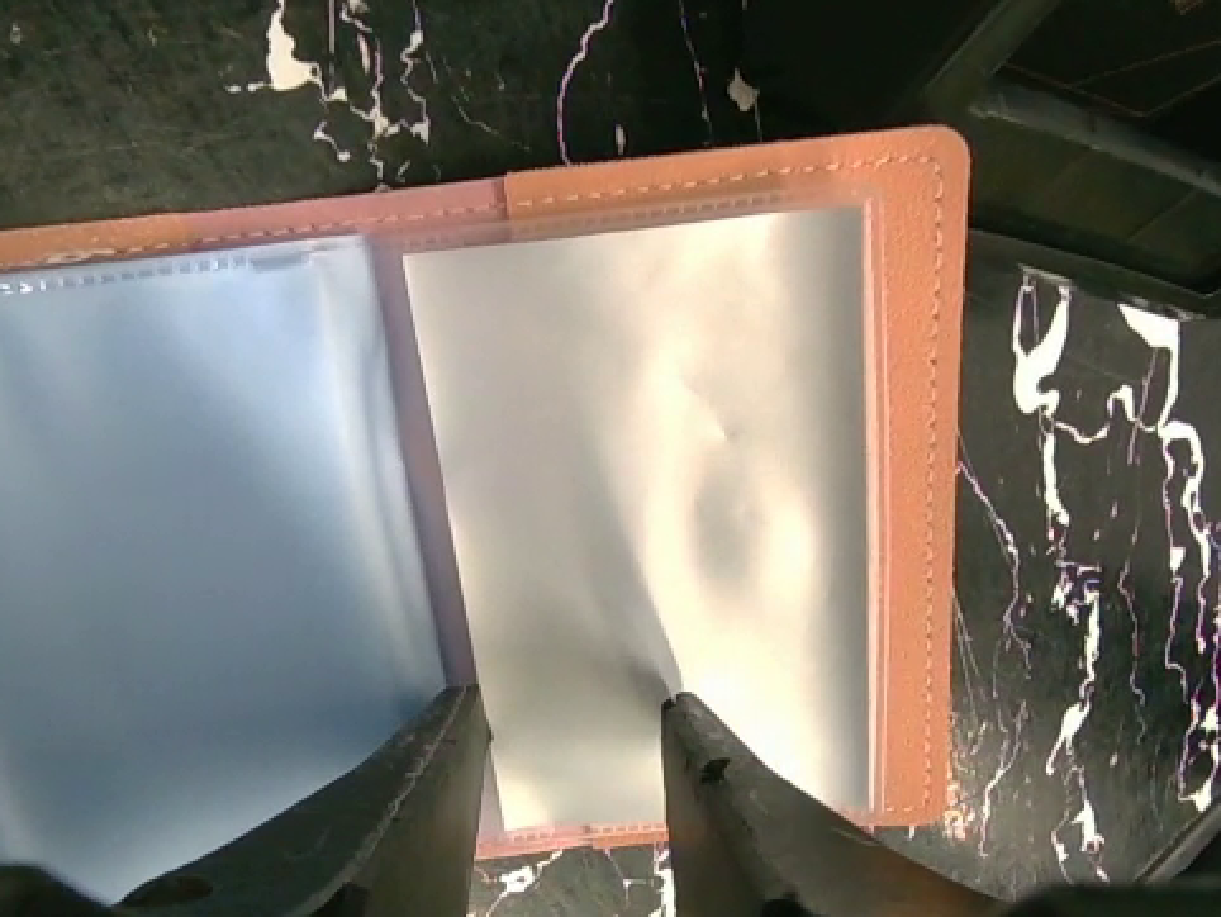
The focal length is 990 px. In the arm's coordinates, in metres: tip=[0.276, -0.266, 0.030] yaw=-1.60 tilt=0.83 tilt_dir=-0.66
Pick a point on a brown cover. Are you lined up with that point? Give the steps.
Brown cover: pixel (900, 173)
Going straight down, the gripper lands at: (551, 705)
Gap right in the picture ≈ 0.029 m
Gap up in the picture ≈ 0.076 m
Picture right, in the arm's axes = (cos(yaw), sin(yaw)) = (cos(-1.60), sin(-1.60)) = (-0.029, -1.000)
Picture up, in the arm's axes = (-sin(yaw), cos(yaw)) = (1.000, -0.029)
Move = gap right * picture right + gap up * picture up = 0.029 * (-0.029, -1.000) + 0.076 * (1.000, -0.029) = (0.075, -0.031) m
Goal = tip + move = (0.276, -0.266) + (0.075, -0.031) = (0.351, -0.297) m
Length of the move = sqrt(0.075^2 + (-0.031)^2) = 0.081 m
Lined up (within 0.02 m)? 0.081 >= 0.02, so no
